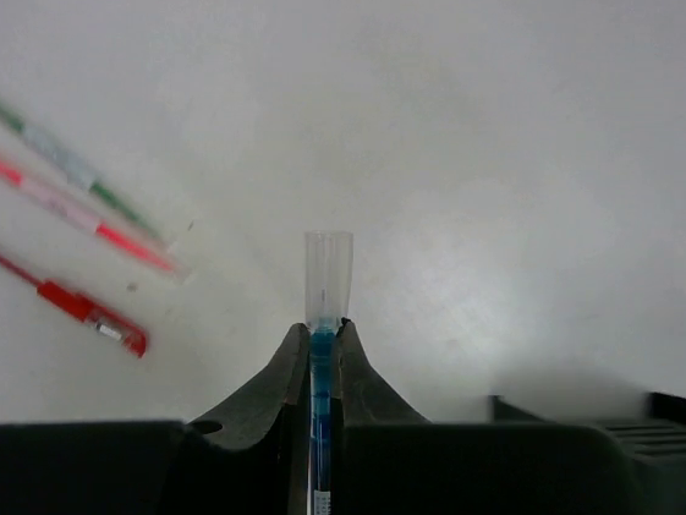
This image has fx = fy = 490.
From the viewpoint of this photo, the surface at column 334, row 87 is 286 millimetres away.
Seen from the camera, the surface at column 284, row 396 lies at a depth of 87 millimetres.
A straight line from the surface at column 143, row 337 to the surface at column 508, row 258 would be 212 millimetres long.
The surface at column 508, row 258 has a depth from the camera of 286 millimetres.
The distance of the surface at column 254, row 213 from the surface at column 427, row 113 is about 118 millimetres.
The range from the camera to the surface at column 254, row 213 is 275 millimetres.
